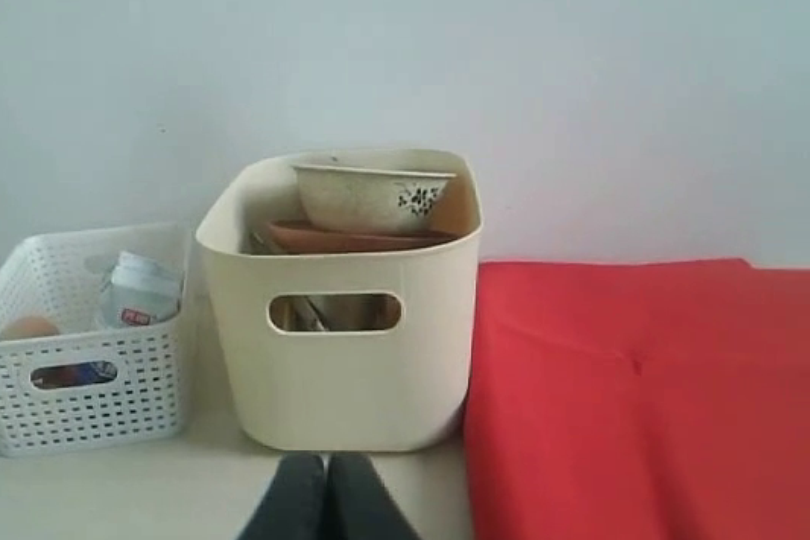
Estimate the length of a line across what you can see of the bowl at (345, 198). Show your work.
Actual size ≈ 10.3 cm
Edge pixels: (299, 195), (436, 205)
Size in pixels = √((436 - 299)² + (205 - 195)²) = 137 px
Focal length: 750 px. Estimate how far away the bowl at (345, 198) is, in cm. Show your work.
Distance from the camera = focal length × actual size / size in pixels = 750 × 10.3 / 137 = 56.4 cm
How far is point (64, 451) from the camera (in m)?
0.517
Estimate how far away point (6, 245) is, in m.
0.744
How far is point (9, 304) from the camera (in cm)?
58.8
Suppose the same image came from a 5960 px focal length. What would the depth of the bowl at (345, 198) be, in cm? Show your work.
Distance from the camera = focal length × actual size / size in pixels = 5960 × 10.3 / 137 = 448.1 cm
